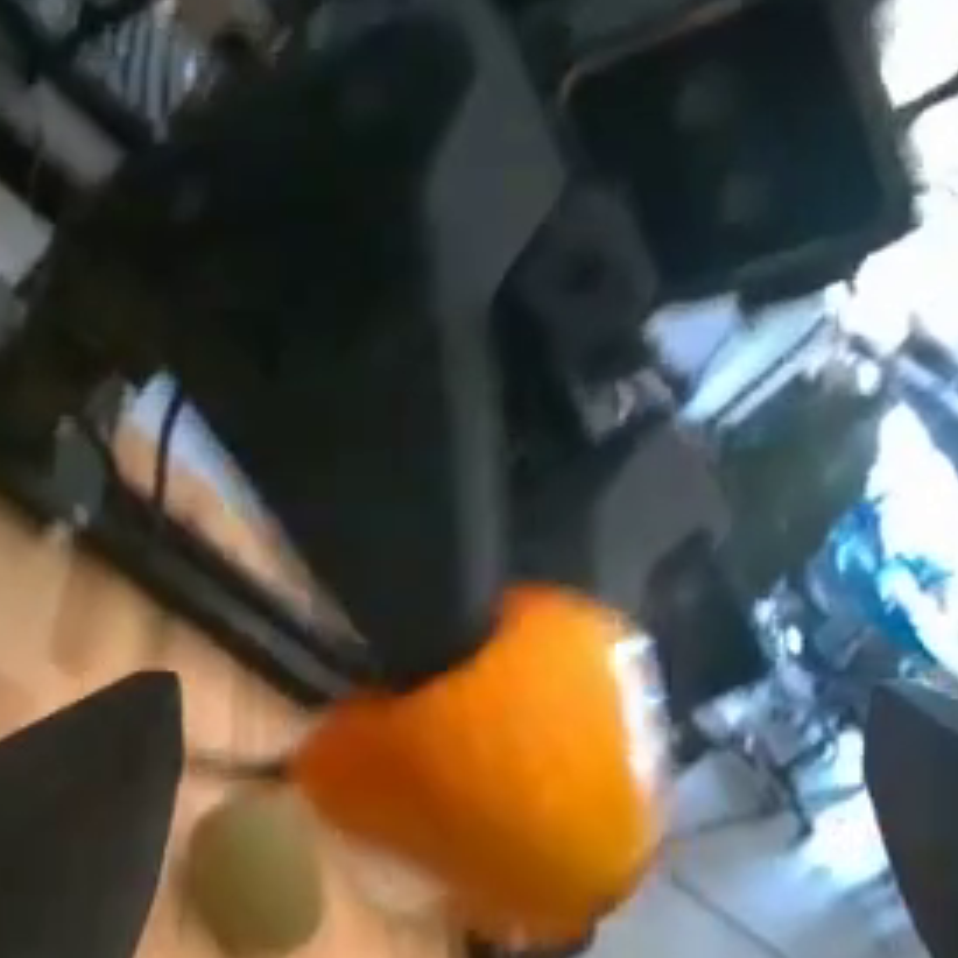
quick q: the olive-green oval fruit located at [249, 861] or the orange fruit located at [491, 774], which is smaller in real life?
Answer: The orange fruit.
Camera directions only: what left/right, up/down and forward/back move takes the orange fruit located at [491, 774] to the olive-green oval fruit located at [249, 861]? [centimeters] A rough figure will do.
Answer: 9 cm left / 12 cm down / 39 cm forward.
